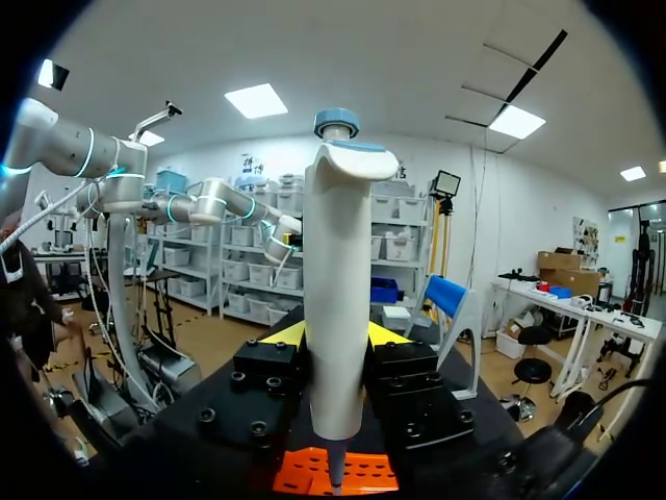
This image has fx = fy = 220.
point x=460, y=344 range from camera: 214 cm
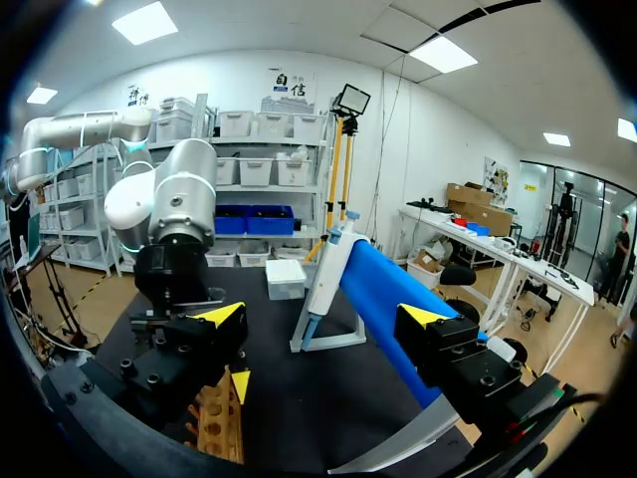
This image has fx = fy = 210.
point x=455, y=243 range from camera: 276 cm
